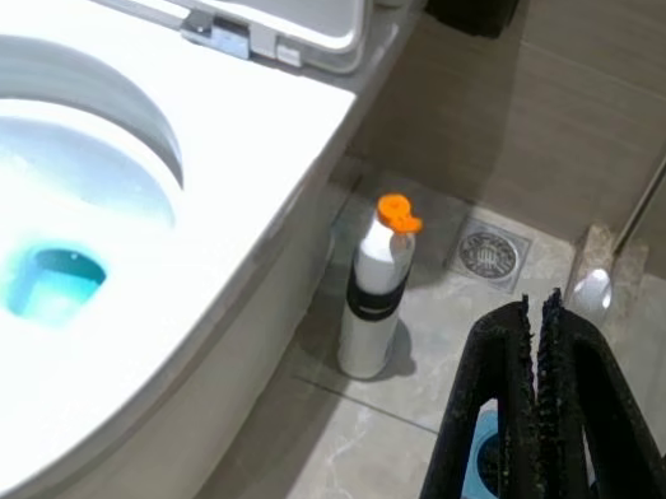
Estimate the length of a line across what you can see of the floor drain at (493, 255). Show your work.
Real span: about 9.4 cm
Opposite edges: (458, 242), (521, 266)
Span in pixels = sqrt((521 - 458)^2 + (266 - 242)^2) = 67 px
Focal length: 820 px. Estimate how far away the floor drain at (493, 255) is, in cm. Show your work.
Depth = focal length * real span / span in pixels = 820 * 9.4 / 67 = 115.0 cm
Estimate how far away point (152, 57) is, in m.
0.620
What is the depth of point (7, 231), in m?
0.705
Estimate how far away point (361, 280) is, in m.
0.837
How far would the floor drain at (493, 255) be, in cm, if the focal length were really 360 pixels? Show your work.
Depth = focal length * real span / span in pixels = 360 * 9.4 / 67 = 50.5 cm
